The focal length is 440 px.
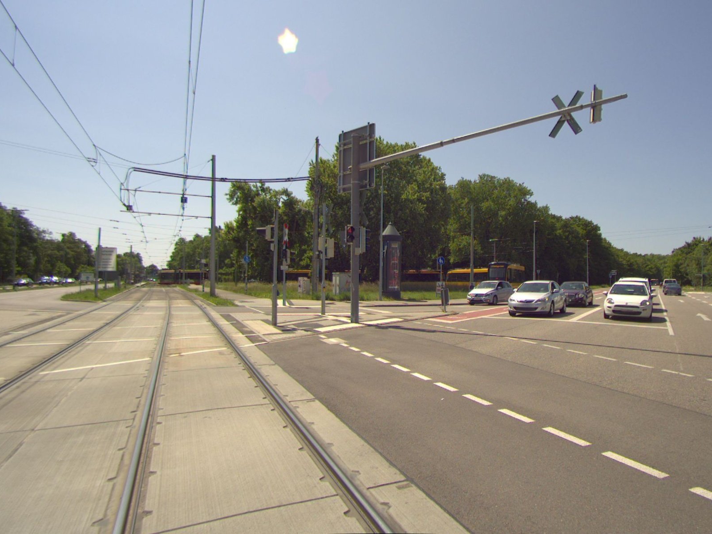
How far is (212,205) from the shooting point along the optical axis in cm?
3327

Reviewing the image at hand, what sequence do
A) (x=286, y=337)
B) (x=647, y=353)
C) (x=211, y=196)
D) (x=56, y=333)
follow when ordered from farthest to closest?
(x=211, y=196)
(x=56, y=333)
(x=286, y=337)
(x=647, y=353)

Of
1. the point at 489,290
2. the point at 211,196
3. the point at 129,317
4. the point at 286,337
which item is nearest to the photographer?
the point at 286,337

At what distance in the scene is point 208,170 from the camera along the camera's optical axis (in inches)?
1305

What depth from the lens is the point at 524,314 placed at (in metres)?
16.9

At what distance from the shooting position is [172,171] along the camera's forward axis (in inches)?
1061

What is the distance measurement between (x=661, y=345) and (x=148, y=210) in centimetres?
3138

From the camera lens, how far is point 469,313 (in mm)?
18092

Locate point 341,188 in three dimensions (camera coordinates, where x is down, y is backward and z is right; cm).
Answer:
(-272, -1591, -50)

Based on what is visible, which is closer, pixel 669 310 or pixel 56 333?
pixel 56 333

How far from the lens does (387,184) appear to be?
50.5m

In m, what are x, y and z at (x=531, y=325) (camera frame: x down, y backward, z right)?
(1.71, -12.98, 5.33)

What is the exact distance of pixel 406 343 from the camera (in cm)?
950

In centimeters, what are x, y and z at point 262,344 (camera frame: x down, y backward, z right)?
(165, -985, -204)

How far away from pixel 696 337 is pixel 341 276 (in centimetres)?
2271

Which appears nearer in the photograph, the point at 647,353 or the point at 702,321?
the point at 647,353

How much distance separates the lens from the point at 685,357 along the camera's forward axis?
8043 mm

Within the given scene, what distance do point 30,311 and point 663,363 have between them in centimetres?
2130

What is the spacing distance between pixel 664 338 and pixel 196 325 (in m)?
12.8

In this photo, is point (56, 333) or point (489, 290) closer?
point (56, 333)

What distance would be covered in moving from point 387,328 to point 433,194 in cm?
4193

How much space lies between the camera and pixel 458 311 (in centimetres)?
1909

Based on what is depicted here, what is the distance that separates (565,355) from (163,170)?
2545 centimetres
